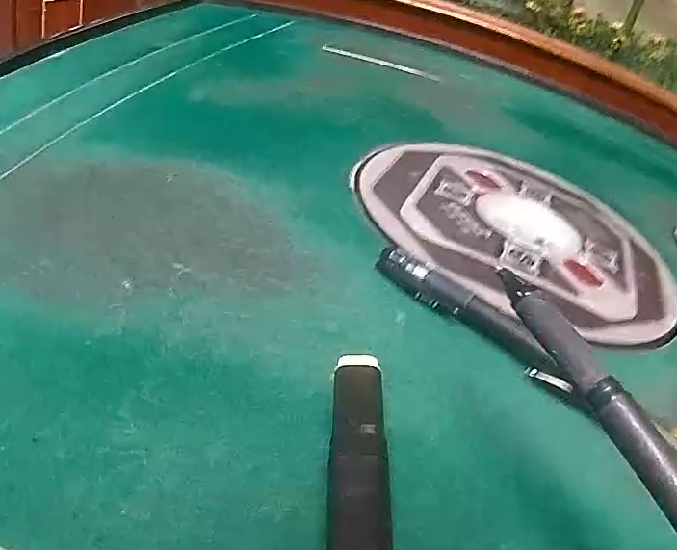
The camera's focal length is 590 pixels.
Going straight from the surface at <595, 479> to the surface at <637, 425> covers 8cm.
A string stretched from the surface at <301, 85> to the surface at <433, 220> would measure 20cm.
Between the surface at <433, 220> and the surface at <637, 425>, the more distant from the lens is the surface at <433, 220>.
